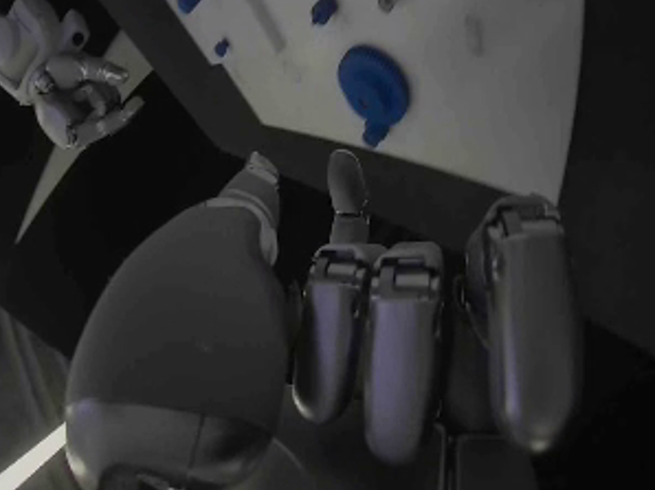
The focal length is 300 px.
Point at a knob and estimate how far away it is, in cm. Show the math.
Location: (372, 88)
Edges: (355, 47), (393, 123)
Apparent span = sqrt((393 - 355)**2 + (123 - 47)**2) = 85 px
Real span ~ 5.8 cm
Depth = focal length * real span / apparent span = 300 * 5.8 / 85 = 20.5 cm
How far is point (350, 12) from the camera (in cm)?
19.0
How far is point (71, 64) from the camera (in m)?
0.272
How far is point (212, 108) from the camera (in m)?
0.590
